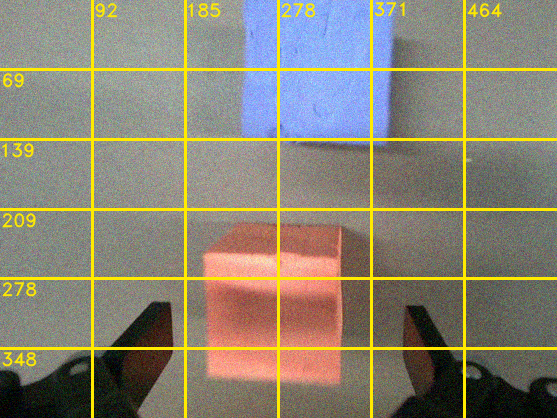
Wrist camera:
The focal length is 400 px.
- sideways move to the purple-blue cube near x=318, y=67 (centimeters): 1.3 right
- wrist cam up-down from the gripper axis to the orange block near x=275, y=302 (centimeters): 0.6 up
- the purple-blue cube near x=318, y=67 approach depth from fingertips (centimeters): 0.7
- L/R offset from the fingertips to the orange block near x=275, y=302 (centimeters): 0.7 left
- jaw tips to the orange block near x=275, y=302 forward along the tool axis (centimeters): 1.1
